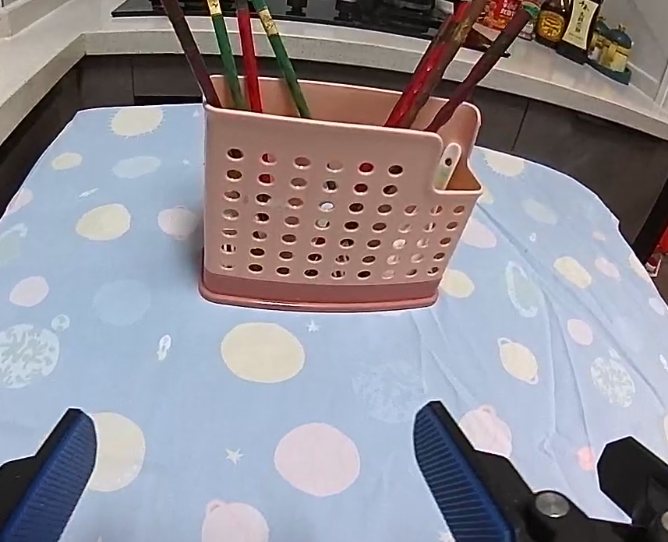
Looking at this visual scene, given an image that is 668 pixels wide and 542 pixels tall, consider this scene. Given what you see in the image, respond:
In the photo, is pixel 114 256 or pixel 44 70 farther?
pixel 44 70

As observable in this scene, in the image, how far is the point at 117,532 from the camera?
0.653 ft

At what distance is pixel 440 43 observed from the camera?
0.945 ft

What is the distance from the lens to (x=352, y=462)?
0.260 m

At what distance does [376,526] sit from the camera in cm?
23.4

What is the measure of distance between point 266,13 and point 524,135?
2.434 ft

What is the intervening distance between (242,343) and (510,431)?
19.0 centimetres

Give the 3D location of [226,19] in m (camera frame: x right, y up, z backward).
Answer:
(-0.166, 0.425, -0.715)

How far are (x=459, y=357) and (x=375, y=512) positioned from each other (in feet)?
0.443

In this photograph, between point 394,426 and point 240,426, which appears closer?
point 240,426

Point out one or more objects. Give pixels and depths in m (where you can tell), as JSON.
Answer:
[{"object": "pale utensil handle", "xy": [450, 163]}, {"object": "desk", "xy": [173, 396], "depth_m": 0.266}, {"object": "pink utensil holder", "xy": [329, 217], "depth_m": 0.294}]

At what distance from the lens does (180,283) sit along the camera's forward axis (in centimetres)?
33.5

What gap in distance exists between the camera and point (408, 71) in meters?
0.745

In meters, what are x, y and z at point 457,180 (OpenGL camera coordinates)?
(0.092, 0.065, -0.339)

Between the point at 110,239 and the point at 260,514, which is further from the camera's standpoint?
the point at 110,239

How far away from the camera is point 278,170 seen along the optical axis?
0.875ft

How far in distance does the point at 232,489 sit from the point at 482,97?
784mm

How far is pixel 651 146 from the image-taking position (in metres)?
0.912
